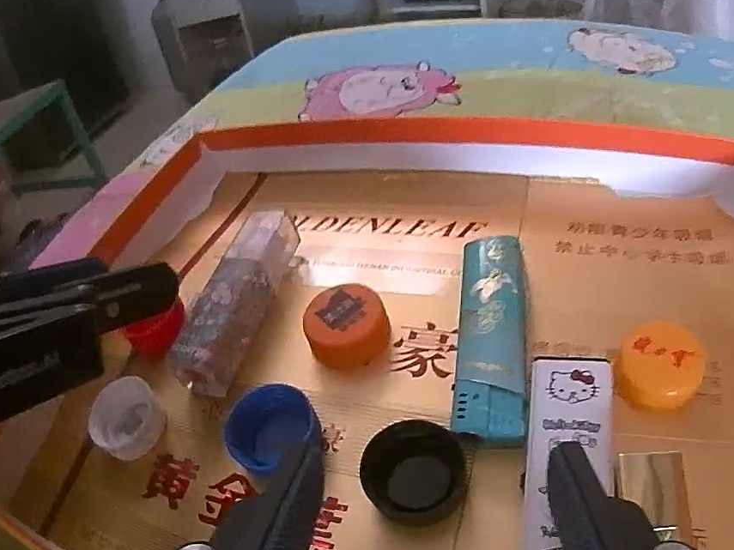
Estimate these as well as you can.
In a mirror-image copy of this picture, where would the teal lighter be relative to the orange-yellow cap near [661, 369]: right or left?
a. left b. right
b
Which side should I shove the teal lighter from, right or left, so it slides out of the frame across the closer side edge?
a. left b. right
a
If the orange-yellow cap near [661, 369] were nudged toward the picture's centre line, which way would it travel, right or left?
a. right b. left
b
